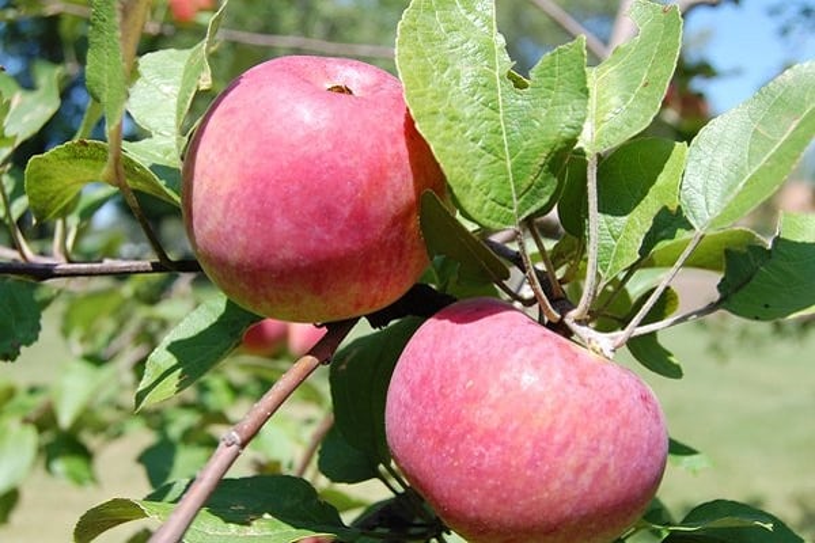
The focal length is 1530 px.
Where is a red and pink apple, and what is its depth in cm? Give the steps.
Pixel: (310, 189)
Endpoints: (310, 59), (310, 322)
Size in the image = 322 - 59 = 263 px
Physical size ≈ 7.0 cm
Depth = focal length × physical size / size in the image = 1530 × 7.0 / 263 = 40.7 cm
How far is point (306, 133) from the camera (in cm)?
39.9
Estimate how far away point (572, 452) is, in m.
0.389
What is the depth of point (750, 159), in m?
0.415
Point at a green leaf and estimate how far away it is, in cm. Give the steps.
Pixel: (78, 173)
Endpoints: (26, 179), (174, 192)
Size in the image = √((174 - 26)² + (192 - 179)²) = 149 px
Physical size ≈ 4.6 cm
Depth = focal length × physical size / size in the image = 1530 × 4.6 / 149 = 47.2 cm
